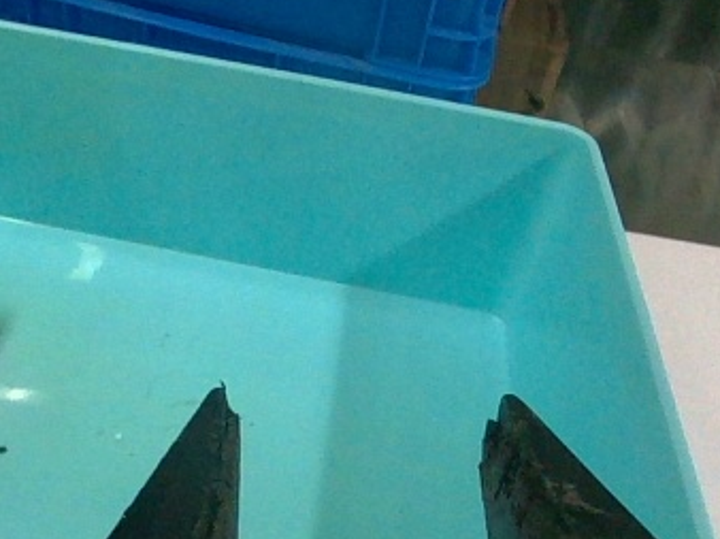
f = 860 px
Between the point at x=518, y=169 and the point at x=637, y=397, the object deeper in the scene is the point at x=518, y=169.
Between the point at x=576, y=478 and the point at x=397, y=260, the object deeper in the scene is the point at x=397, y=260.
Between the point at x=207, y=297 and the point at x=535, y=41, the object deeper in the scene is the point at x=535, y=41.
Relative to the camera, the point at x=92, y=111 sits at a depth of 35.7 cm.
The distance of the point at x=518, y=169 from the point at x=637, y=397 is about 14.0 cm.
